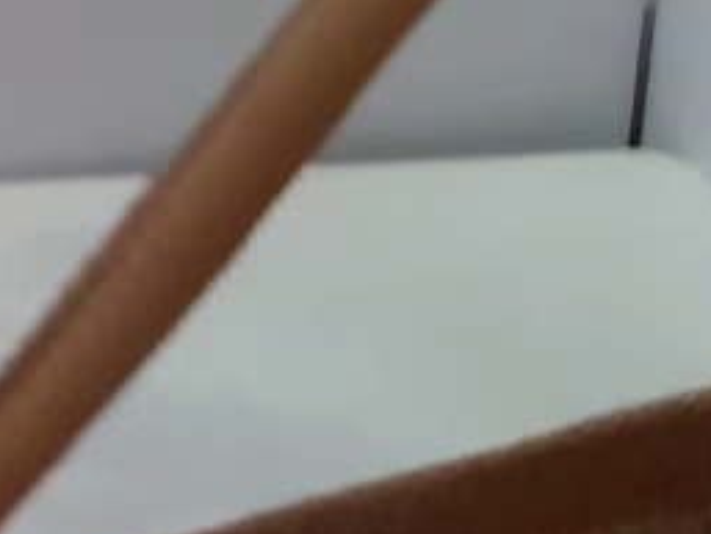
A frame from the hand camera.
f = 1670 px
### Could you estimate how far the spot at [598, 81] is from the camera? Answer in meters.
Looks like 0.922 meters.

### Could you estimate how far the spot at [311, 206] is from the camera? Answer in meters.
Looks like 0.839 meters.

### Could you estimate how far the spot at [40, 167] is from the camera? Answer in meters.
Looks like 0.880 meters.

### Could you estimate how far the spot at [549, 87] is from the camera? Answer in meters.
Looks like 0.918 meters.

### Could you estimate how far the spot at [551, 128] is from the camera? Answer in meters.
Looks like 0.929 meters.

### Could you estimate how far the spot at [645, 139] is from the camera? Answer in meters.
Looks like 0.945 meters.

